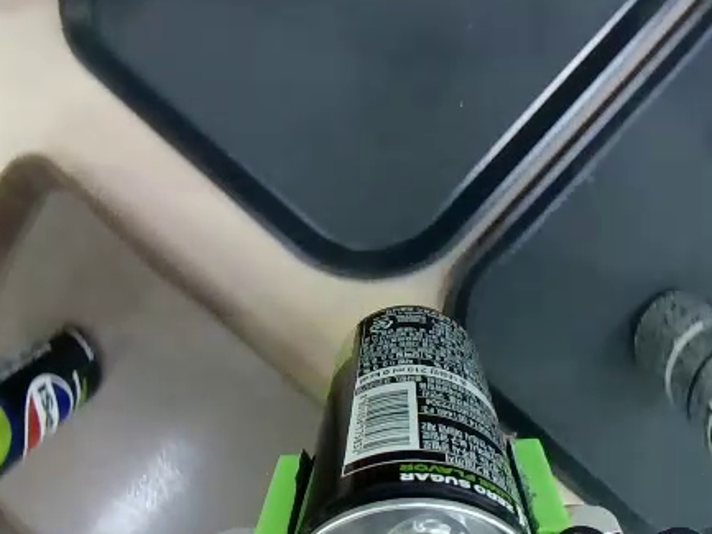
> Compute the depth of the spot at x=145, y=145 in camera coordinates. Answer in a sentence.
The spot at x=145, y=145 lies at roughly 11.9 inches from the camera.
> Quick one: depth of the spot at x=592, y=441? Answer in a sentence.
From the lens, the spot at x=592, y=441 is about 12.3 inches away.
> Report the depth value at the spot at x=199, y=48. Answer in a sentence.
The spot at x=199, y=48 lies at roughly 11.3 inches from the camera.
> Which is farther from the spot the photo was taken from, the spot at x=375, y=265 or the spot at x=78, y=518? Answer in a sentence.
Between the spot at x=78, y=518 and the spot at x=375, y=265, the one that lies farther from the camera is the spot at x=78, y=518.
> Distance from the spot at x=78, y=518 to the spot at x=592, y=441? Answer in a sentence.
The 3D distance between the spot at x=592, y=441 and the spot at x=78, y=518 comes to 13.6 inches.
